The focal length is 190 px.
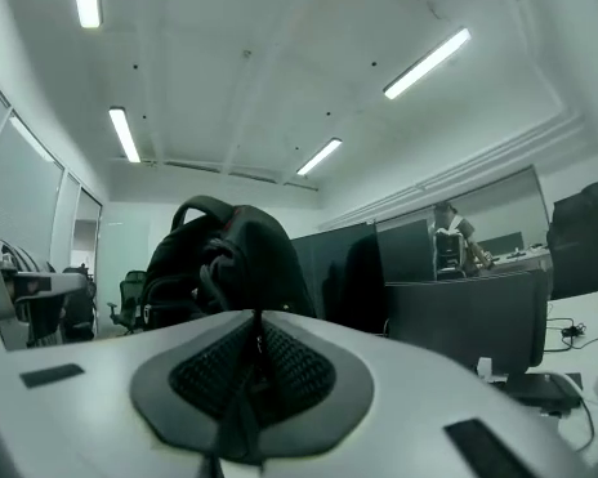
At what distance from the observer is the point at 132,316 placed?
1963 millimetres

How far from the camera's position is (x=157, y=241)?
3.030 m

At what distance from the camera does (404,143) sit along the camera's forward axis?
3142 mm

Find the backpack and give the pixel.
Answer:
(223,263)

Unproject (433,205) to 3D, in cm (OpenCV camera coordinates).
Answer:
(235.1, -52.7, 312.1)

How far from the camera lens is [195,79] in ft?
5.909

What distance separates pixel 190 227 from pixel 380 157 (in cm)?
404.9

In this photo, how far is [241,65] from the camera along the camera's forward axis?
69.58 inches

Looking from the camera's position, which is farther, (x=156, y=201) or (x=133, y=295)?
(x=156, y=201)

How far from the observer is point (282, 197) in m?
4.708

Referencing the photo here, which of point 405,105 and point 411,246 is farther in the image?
point 405,105

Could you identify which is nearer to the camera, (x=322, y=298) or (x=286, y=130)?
(x=322, y=298)

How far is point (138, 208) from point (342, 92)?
13.418 feet

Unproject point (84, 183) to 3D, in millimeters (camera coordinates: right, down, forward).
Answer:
(-3149, -769, 1750)

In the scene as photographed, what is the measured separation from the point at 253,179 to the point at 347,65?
123.15 inches

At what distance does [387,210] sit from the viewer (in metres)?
3.642

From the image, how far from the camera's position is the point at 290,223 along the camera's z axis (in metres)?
4.619

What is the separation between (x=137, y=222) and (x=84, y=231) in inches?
39.81
